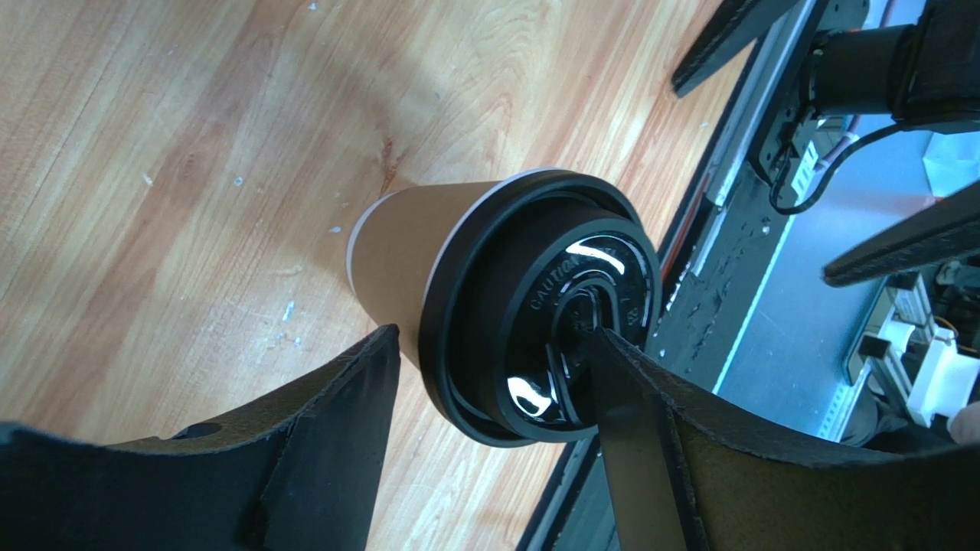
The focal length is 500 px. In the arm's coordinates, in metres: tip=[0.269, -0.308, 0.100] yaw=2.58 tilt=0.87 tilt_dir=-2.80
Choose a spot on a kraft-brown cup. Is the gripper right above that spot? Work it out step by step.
Kraft-brown cup: at (409, 246)
Where the gripper would land: (494, 343)
Error right in the image ≈ -0.014 m
Error up in the image ≈ 0.026 m
Image right, in the arm's axes = (cos(yaw), sin(yaw)) = (cos(2.58), sin(2.58)) = (-0.846, 0.533)
Image up, in the arm's axes = (-sin(yaw), cos(yaw)) = (-0.533, -0.846)
Move = error right × image right + error up × image up = -0.014 × (-0.846, 0.533) + 0.026 × (-0.533, -0.846) = (-0.002, -0.029) m
Goal = tip + move = (0.269, -0.308) + (-0.002, -0.029) = (0.267, -0.337) m
Distance to move = √((-0.002)² + (-0.029)²) = 0.029 m
Lined up (within 0.02 m)? 0.029 ≥ 0.02, so no
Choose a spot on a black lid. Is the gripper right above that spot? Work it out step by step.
Black lid: at (541, 327)
Where the gripper would land: (494, 343)
Error right in the image ≈ 0.004 m
Error up in the image ≈ 0.009 m
Image right, in the arm's axes = (cos(yaw), sin(yaw)) = (cos(2.58), sin(2.58)) = (-0.846, 0.533)
Image up, in the arm's axes = (-sin(yaw), cos(yaw)) = (-0.533, -0.846)
Move = error right × image right + error up × image up = 0.004 × (-0.846, 0.533) + 0.009 × (-0.533, -0.846) = (-0.008, -0.005) m
Goal = tip + move = (0.269, -0.308) + (-0.008, -0.005) = (0.261, -0.313) m
Distance to move = √((-0.008)² + (-0.005)²) = 0.009 m
Lined up (within 0.02 m)? 0.009 < 0.02, so yes
